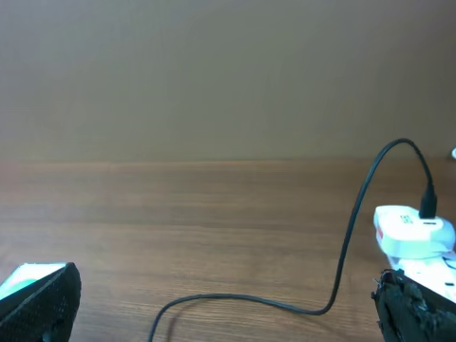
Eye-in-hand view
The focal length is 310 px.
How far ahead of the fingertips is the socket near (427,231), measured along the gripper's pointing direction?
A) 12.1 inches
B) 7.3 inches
B) 7.3 inches
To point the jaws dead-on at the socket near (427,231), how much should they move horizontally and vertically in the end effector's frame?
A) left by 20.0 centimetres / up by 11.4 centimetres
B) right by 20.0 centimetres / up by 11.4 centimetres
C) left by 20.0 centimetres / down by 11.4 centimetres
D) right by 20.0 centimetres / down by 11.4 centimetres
D) right by 20.0 centimetres / down by 11.4 centimetres
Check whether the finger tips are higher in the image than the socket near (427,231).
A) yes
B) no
B) no
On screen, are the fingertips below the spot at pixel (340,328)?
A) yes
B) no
B) no
